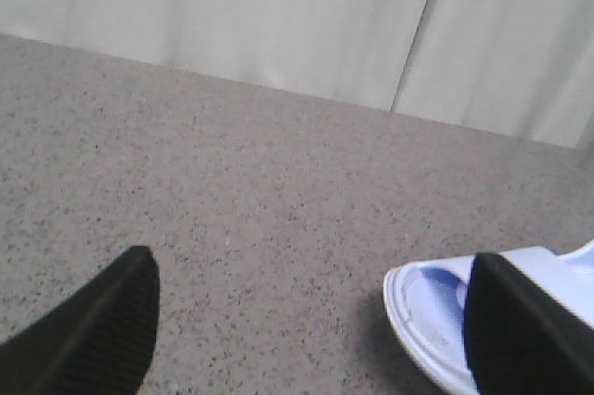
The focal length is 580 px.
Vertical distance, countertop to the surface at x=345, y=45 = 60 millimeters
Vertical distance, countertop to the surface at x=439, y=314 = 27 millimeters
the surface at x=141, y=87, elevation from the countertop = 0 millimeters
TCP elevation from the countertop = 166 millimeters
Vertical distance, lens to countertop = 243 millimeters
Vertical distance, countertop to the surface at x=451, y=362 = 37 millimeters
